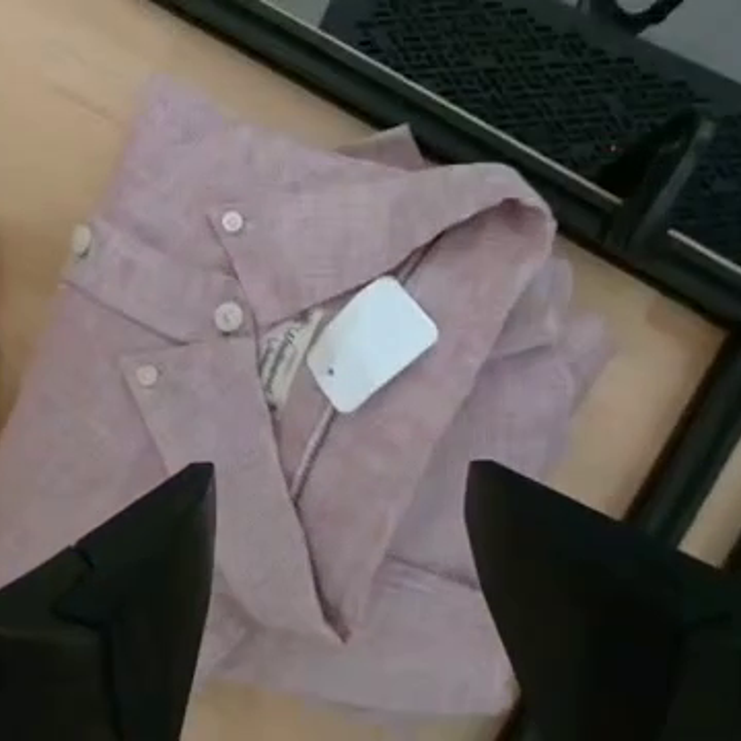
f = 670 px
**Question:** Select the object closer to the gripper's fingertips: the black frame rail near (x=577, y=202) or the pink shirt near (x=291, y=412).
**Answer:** the pink shirt

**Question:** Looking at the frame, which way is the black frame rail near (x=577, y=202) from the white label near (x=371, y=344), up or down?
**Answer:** up

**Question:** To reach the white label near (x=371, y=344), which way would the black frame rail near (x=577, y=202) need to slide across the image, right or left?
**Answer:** left

